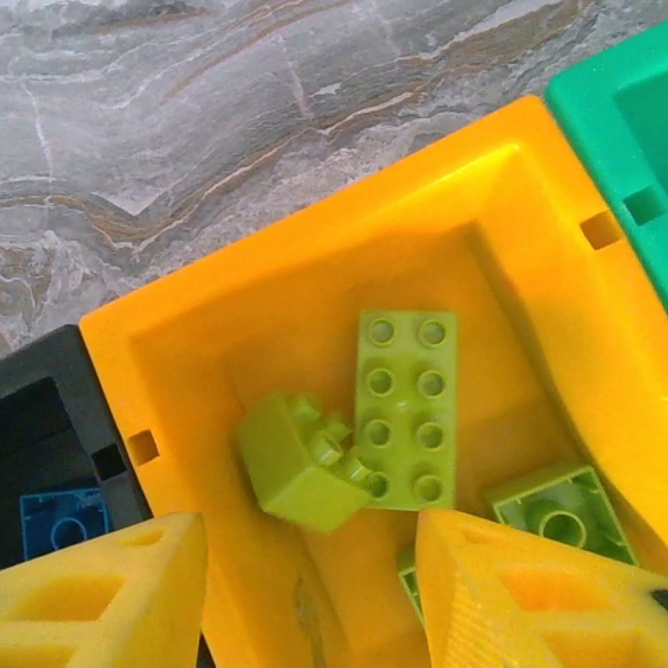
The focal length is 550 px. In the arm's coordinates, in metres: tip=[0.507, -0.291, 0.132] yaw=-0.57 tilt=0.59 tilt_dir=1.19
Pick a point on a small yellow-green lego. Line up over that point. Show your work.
Small yellow-green lego: at (301, 461)
Spot straight below the gripper: (336, 486)
Offset right in the image ≈ -0.008 m
Offset up in the image ≈ 0.008 m
Image right, in the arm's axes = (cos(yaw), sin(yaw)) = (cos(-0.57), sin(-0.57)) = (0.842, -0.540)
Image up, in the arm's axes = (-sin(yaw), cos(yaw)) = (0.540, 0.842)
Move = offset right × image right + offset up × image up = -0.008 × (0.842, -0.540) + 0.008 × (0.540, 0.842) = (-0.002, 0.011) m
Goal = tip + move = (0.507, -0.291) + (-0.002, 0.011) = (0.505, -0.280) m
Distance to move = √((-0.002)² + 0.011²) = 0.011 m
Lined up before moving (within 0.02 m)? 0.011 < 0.02, so yes
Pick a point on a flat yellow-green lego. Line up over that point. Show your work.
Flat yellow-green lego: at (408, 404)
Spot straight below the gripper: (336, 486)
Offset right in the image ≈ 0.022 m
Offset up in the image ≈ 0.023 m
Image right, in the arm's axes = (cos(yaw), sin(yaw)) = (cos(-0.57), sin(-0.57)) = (0.842, -0.540)
Image up, in the arm's axes = (-sin(yaw), cos(yaw)) = (0.540, 0.842)
Move = offset right × image right + offset up × image up = 0.022 × (0.842, -0.540) + 0.023 × (0.540, 0.842) = (0.031, 0.007) m
Goal = tip + move = (0.507, -0.291) + (0.031, 0.007) = (0.538, -0.284) m
Distance to move = √(0.031² + 0.007²) = 0.032 m
Lined up before moving (within 0.02 m)? 0.032 ≥ 0.02, so no
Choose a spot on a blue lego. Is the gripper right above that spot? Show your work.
Blue lego: at (64, 519)
Spot straight below the gripper: (336, 486)
Offset right in the image ≈ -0.094 m
Offset up in the image ≈ -0.016 m
Image right, in the arm's axes = (cos(yaw), sin(yaw)) = (cos(-0.57), sin(-0.57)) = (0.842, -0.540)
Image up, in the arm's axes = (-sin(yaw), cos(yaw)) = (0.540, 0.842)
Move = offset right × image right + offset up × image up = -0.094 × (0.842, -0.540) + (-0.016) × (0.540, 0.842) = (-0.088, 0.037) m
Goal = tip + move = (0.507, -0.291) + (-0.088, 0.037) = (0.419, -0.254) m
Distance to move = √((-0.088)² + 0.037²) = 0.095 m
Lined up (within 0.02 m)? 0.095 ≥ 0.02, so no
